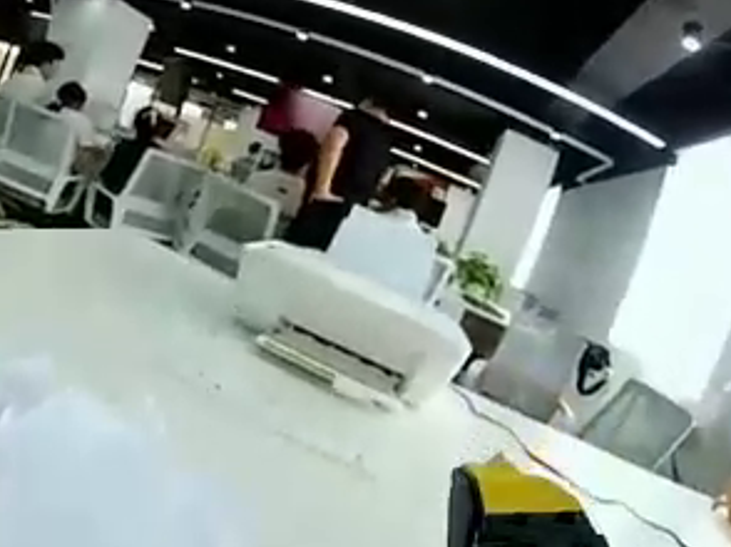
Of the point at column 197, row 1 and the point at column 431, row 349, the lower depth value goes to the point at column 431, row 349.
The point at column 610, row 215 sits 5.28 m from the camera.
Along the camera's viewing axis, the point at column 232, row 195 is 2.76 m out.
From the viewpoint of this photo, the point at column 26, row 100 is 2.50 m away.
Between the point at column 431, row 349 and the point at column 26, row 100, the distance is 2.89 m.
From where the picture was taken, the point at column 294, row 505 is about 0.46 m away.
